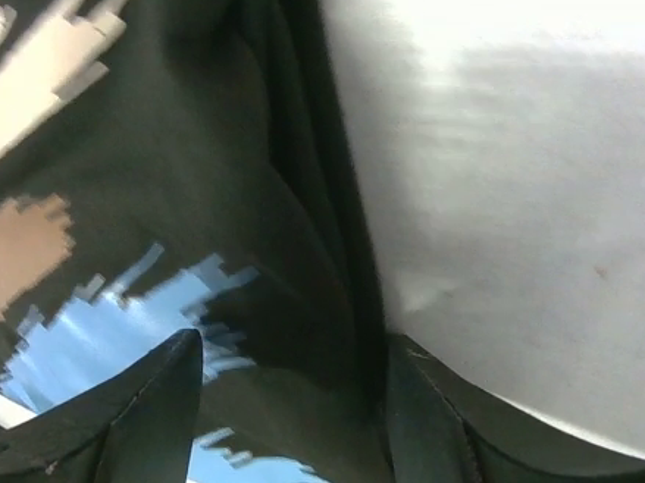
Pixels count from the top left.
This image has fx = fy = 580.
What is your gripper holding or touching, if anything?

It appears to be touching the dark patterned cloth.

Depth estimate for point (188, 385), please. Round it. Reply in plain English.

I'd say 13 centimeters.

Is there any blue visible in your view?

Yes, there is.

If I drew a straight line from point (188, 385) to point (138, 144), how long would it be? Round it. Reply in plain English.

Approximately 5 centimeters.

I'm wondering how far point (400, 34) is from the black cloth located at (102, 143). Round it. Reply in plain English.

That's roughly 7 centimeters.

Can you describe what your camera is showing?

My dark gripper fingers are over a black cloth with blue, cream and tan brushstroke-like patches, lying beside a plain whitish surface.

